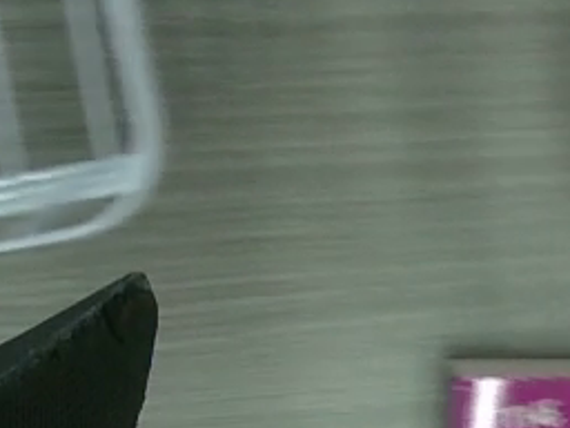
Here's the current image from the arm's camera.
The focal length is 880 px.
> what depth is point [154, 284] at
0.314 meters
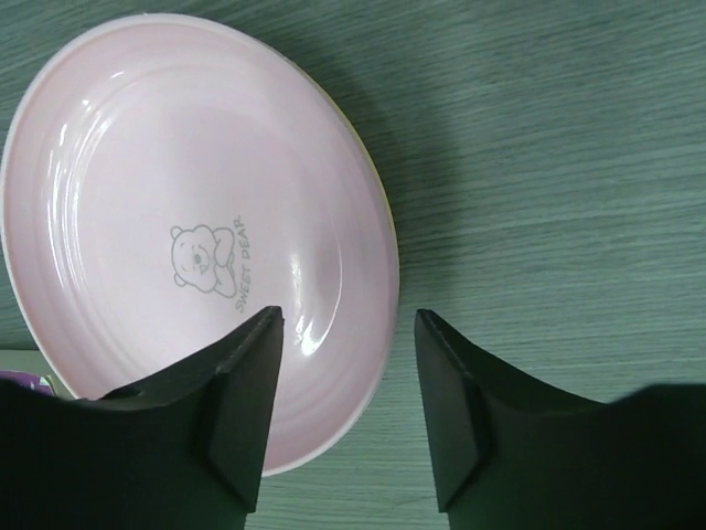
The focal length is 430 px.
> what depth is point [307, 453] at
0.181 meters
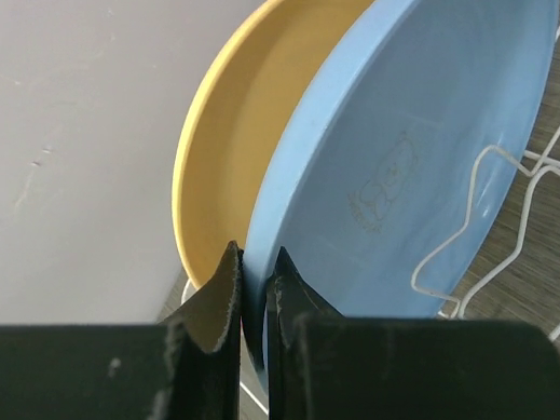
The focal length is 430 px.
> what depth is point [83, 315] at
0.431 meters
